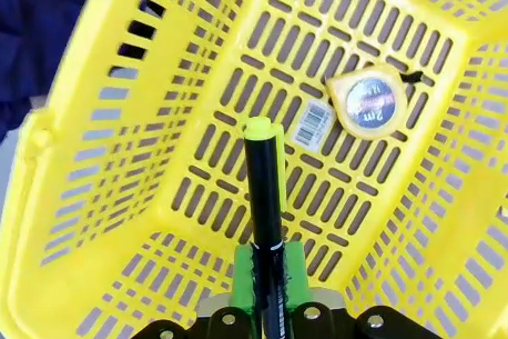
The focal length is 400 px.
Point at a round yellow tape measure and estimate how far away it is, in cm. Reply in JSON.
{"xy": [368, 95], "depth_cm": 30.3}
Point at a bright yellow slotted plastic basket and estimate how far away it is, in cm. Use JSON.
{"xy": [122, 136], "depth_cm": 23.3}
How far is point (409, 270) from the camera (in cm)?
26.3
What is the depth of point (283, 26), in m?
0.327
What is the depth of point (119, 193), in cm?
27.1
